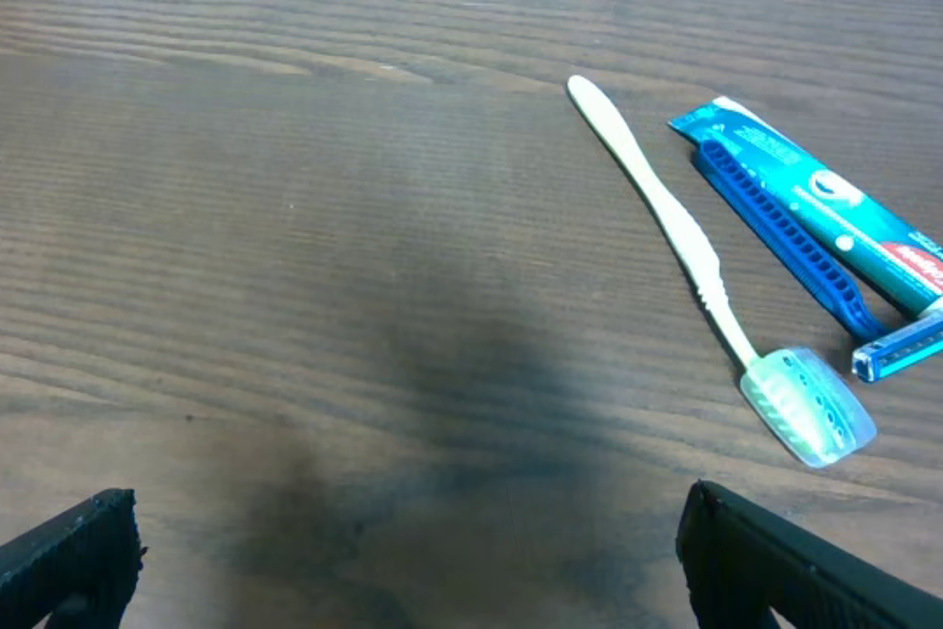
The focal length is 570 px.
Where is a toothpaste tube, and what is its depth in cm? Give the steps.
Pixel: (884, 247)
Opposite edges: (803, 224), (841, 177)
Span in pixels = √((841 - 803)² + (224 - 177)²) = 60 px
True span ≈ 2.3 cm
Depth = focal length · true span / span in pixels = 570 · 2.3 / 60 = 21.9 cm
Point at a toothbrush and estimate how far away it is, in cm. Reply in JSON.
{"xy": [805, 404], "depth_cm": 17.8}
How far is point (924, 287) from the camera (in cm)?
19.4
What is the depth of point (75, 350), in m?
0.208
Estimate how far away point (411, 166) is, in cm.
24.9
